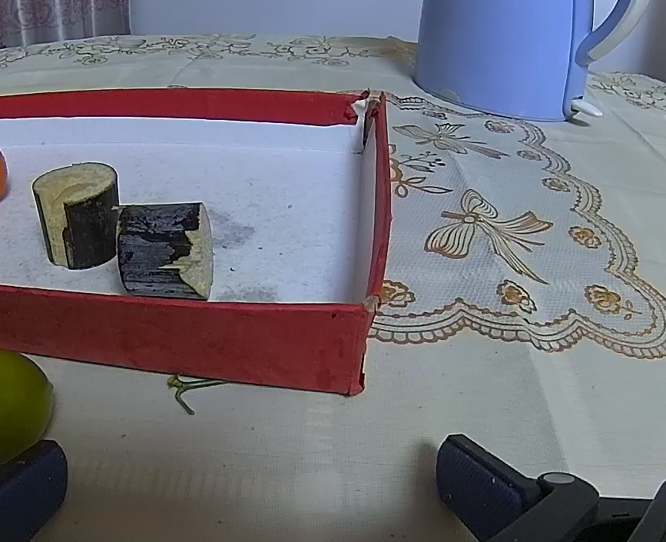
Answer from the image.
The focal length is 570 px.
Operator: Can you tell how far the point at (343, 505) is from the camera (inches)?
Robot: 5.6 inches
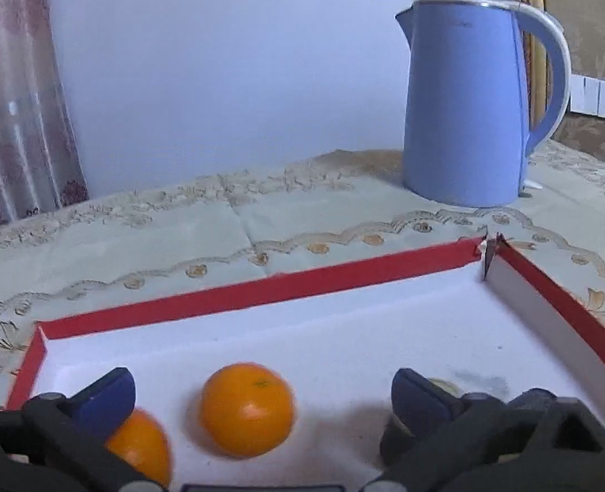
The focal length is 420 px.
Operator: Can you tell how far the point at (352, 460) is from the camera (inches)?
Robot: 6.8 inches
